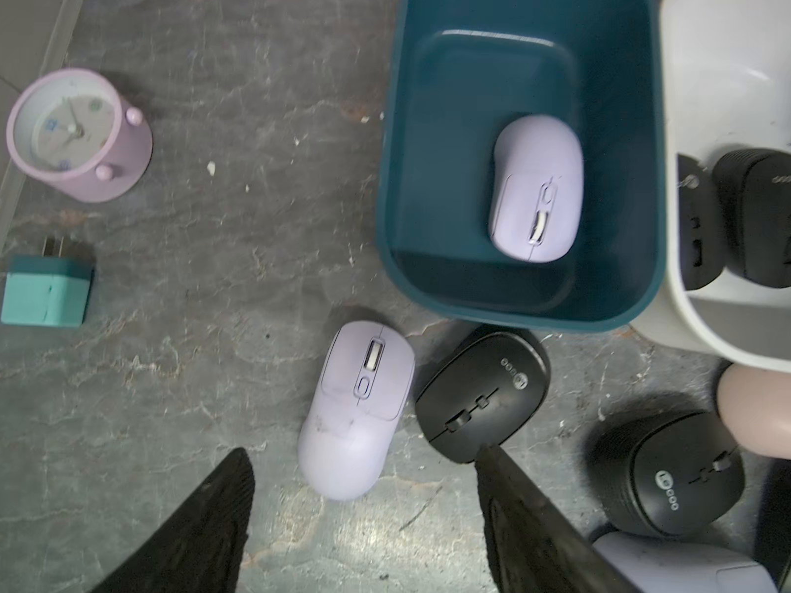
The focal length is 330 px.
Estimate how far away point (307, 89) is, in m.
0.279
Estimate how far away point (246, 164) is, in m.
0.268
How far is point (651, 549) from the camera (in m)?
0.202
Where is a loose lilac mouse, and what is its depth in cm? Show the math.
Pixel: (356, 409)
Opposite edges: (313, 397), (397, 425)
Apparent size = sqrt((397 - 313)^2 + (425 - 397)^2) = 89 px
Actual size: about 5.4 cm
Distance from the camera = focal length * actual size / apparent size = 330 * 5.4 / 89 = 20.0 cm
